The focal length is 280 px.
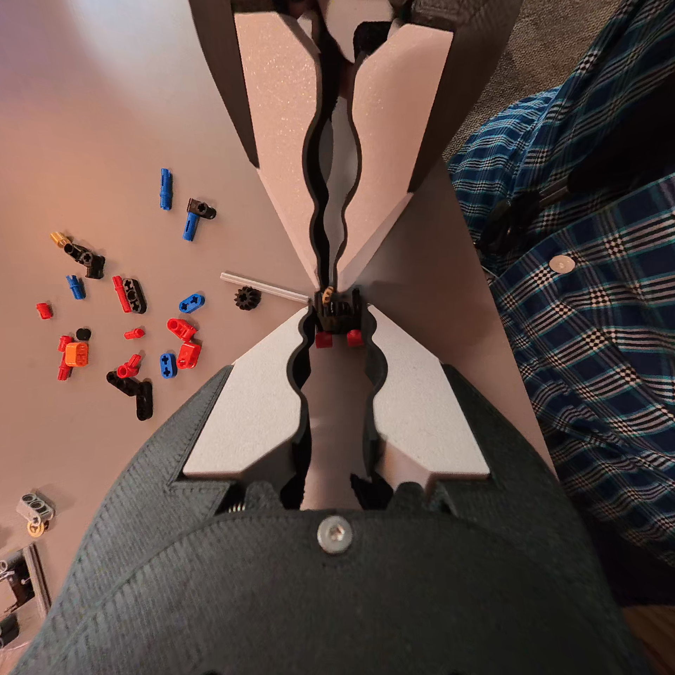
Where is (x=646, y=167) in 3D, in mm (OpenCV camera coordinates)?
(113, -62, 104)

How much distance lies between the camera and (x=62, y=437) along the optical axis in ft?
0.614

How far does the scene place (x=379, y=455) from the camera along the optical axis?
0.070 metres

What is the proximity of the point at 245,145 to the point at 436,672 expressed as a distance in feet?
0.468

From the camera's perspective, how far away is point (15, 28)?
200mm

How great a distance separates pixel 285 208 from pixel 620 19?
0.180 m

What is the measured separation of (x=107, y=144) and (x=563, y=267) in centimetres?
28.1

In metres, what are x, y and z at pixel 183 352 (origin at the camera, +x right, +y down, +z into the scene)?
(-0.091, 0.009, 0.166)

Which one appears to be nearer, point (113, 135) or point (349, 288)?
point (349, 288)

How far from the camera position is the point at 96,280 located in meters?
0.185

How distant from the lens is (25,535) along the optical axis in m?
0.190

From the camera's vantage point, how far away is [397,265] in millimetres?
154

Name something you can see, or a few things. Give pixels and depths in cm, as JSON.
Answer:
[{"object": "grey table", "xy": [109, 128], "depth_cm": 18.6}]

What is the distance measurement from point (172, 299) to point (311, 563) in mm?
174

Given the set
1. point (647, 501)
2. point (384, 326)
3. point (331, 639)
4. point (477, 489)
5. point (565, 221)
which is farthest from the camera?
point (647, 501)

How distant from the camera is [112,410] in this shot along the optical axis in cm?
18.2

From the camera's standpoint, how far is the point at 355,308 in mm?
150

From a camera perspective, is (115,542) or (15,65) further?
(15,65)
